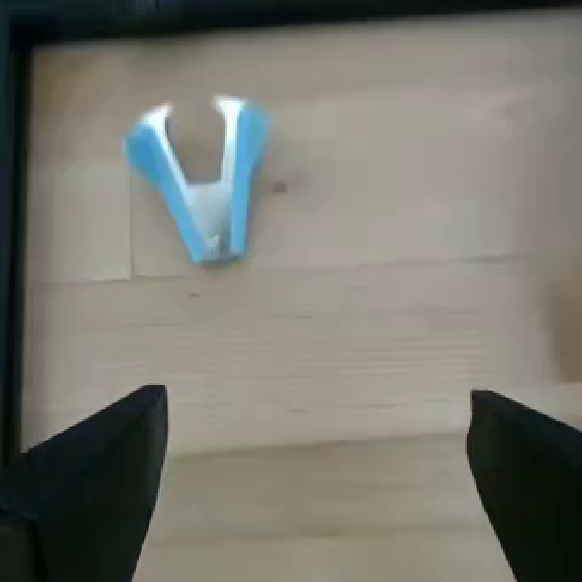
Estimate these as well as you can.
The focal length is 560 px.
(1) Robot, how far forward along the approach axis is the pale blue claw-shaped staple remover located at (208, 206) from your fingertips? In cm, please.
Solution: around 9.7 cm
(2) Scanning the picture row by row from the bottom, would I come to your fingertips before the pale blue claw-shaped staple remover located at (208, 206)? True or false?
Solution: true
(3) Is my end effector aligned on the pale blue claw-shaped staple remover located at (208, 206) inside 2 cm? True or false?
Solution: false
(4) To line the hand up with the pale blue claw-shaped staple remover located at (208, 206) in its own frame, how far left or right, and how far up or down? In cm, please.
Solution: left 2.9 cm / up 2.5 cm
